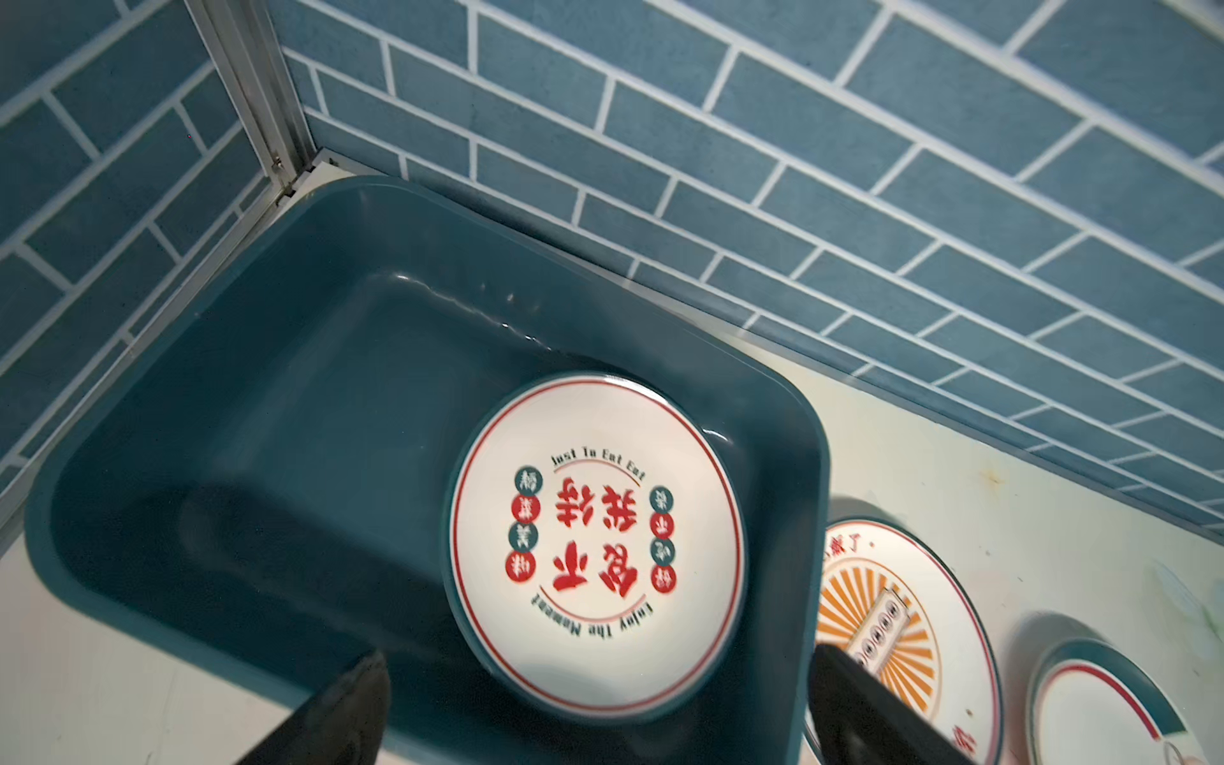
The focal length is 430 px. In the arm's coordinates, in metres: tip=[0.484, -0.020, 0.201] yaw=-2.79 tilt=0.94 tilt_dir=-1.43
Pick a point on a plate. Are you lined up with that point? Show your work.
Plate: at (593, 530)
Spot straight below the gripper: (513, 652)
Offset right in the picture ~ 0.047 m
Offset up in the picture ~ 0.064 m
Picture right, in the arm's axes = (cos(yaw), sin(yaw)) = (cos(-2.79), sin(-2.79)) = (-0.939, -0.344)
Picture up, in the arm's axes = (-sin(yaw), cos(yaw)) = (0.344, -0.939)
Move = offset right * picture right + offset up * picture up = 0.047 * (-0.939, -0.344) + 0.064 * (0.344, -0.939) = (-0.022, -0.076) m
Target = tip + move = (0.484, -0.020) + (-0.022, -0.076) = (0.462, -0.096) m
Distance to move = sqrt((-0.022)**2 + (-0.076)**2) = 0.079 m
Lined up (within 0.02 m)? 0.079 >= 0.02, so no
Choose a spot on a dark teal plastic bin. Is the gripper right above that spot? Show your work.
Dark teal plastic bin: at (236, 514)
Spot straight below the gripper: (513, 652)
Offset right in the picture ~ -0.157 m
Offset up in the picture ~ 0.068 m
Picture right, in the arm's axes = (cos(yaw), sin(yaw)) = (cos(-2.79), sin(-2.79)) = (-0.939, -0.344)
Picture up, in the arm's axes = (-sin(yaw), cos(yaw)) = (0.344, -0.939)
Move = offset right * picture right + offset up * picture up = -0.157 * (-0.939, -0.344) + 0.068 * (0.344, -0.939) = (0.171, -0.010) m
Target = tip + move = (0.484, -0.020) + (0.171, -0.010) = (0.655, -0.030) m
Distance to move = sqrt(0.171**2 + (-0.010)**2) = 0.171 m
Lined up (within 0.02 m)? 0.171 >= 0.02, so no
